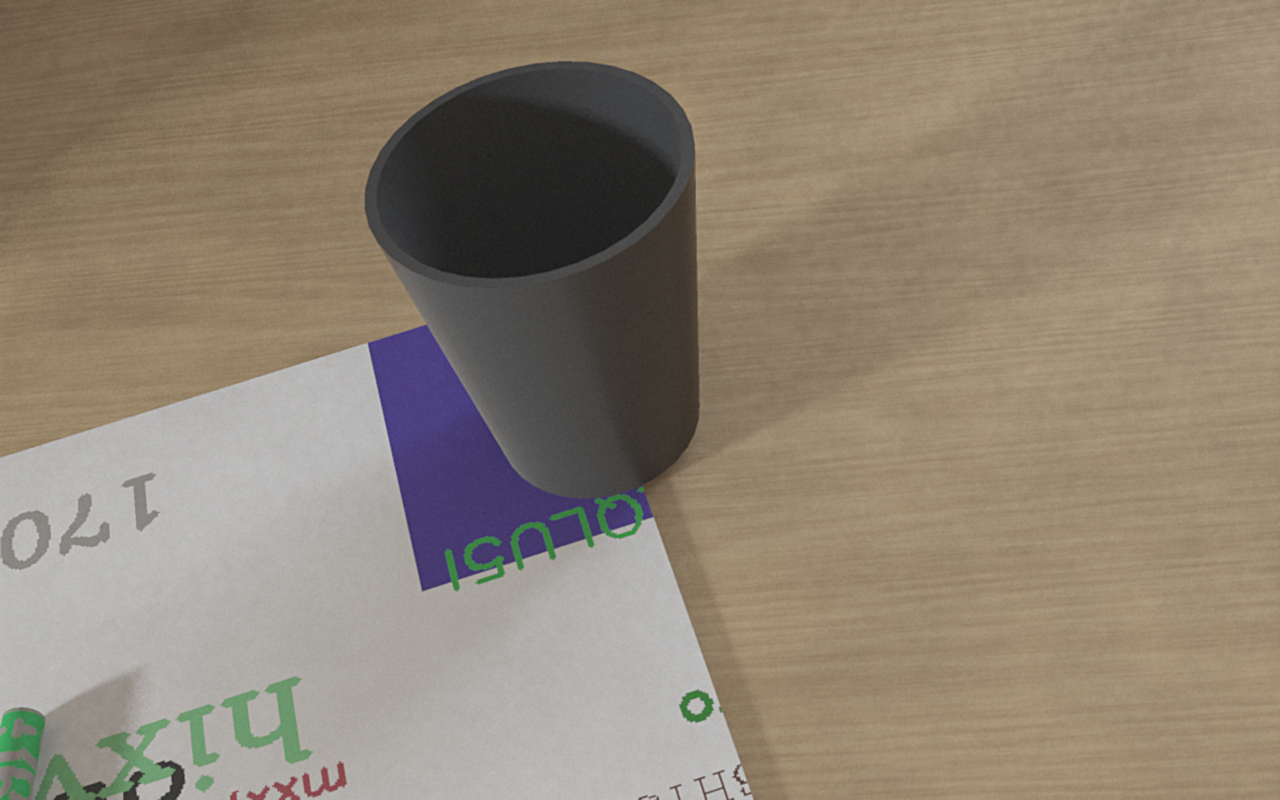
Which one is farther, camera-wise: the point at (517, 59) or the cup at (543, 203)?
The point at (517, 59).
please estimate depth for the point at (678, 373)
0.423m.
Would you say the point at (668, 343) sits under 0.5m away from the camera?
Yes.
camera to the point at (590, 384) distance pls
0.403m.
